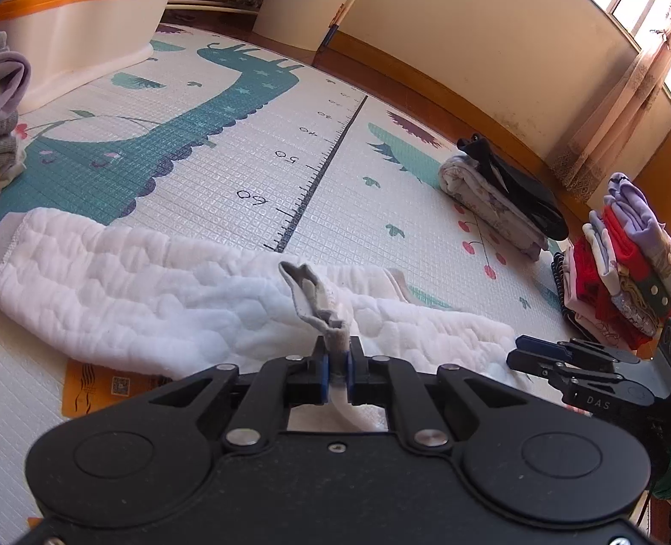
**Distance, the play mat at pixel (251, 175) to the point at (398, 415) in cm? Leave out the unit.**
27.4

**Using depth, how far is the point at (71, 273) from the point at (463, 333) in cm? Leave out the unit.**
28.9

**Checking: how far is the play mat at pixel (251, 175) from my camera right now in cm? Leave out the unit.**
29.0

**Give an estimate of the distance between the point at (337, 141) and the point at (568, 300). I need it in cm. Leave out the unit.**
42.6

**Depth reading at the point at (463, 333) in cm? Leave out the unit.**
24.9

**Please tell me the depth of the point at (71, 273) as seen from the camera. I need it in cm. Leave out the unit.**
13.7

**Tell me the distance from the viewpoint to the point at (568, 300). I need it in cm. Leave out the unit.**
39.3

